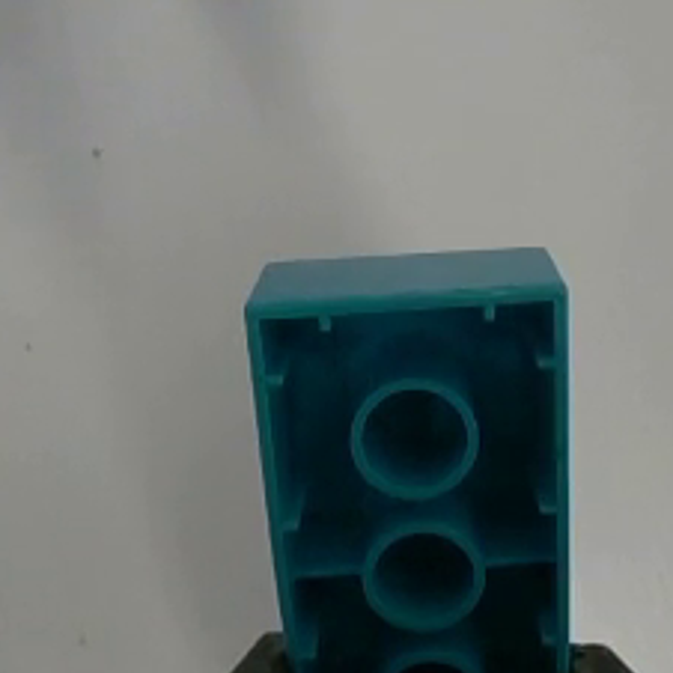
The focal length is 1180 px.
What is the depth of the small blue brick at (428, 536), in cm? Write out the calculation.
Actual span: about 3.1 cm
Opposite edges: (271, 545), (566, 529)
Apparent span = sqrt((566 - 271)^2 + (545 - 529)^2) = 295 px
Depth = focal length * actual span / apparent span = 1180 * 3.1 / 295 = 12.4 cm
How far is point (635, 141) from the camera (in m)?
0.399
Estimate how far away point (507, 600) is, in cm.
13.1
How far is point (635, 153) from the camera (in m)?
0.398
